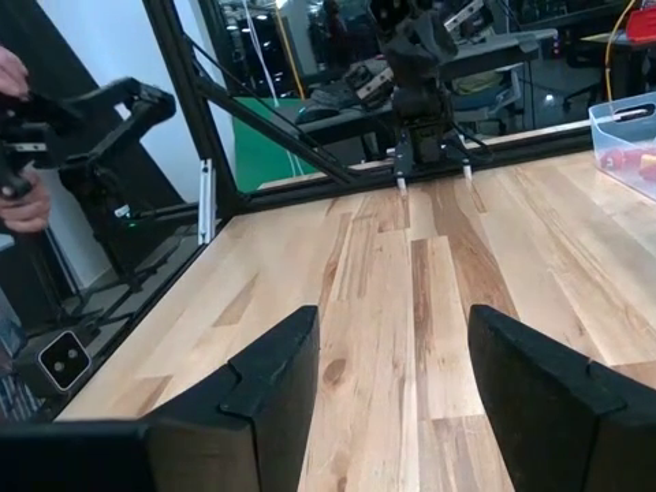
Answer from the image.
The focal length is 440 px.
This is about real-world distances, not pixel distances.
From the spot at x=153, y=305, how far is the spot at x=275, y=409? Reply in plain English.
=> Just about 53.9 centimeters.
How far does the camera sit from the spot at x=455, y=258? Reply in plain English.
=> The spot at x=455, y=258 sits about 47.1 centimeters away.
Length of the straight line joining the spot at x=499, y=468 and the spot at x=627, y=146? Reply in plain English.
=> It comes to 41.9 centimeters.
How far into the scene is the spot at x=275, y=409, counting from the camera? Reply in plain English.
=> 6.9 centimeters, roughly.
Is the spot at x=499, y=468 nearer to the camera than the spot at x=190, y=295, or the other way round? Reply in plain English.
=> The spot at x=499, y=468, by the look of it.
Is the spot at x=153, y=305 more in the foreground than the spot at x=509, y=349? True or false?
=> False.
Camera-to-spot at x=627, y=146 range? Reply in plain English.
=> It's roughly 48.2 centimeters from the lens.
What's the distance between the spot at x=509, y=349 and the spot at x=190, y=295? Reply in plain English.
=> Straight line: 52.0 centimeters.
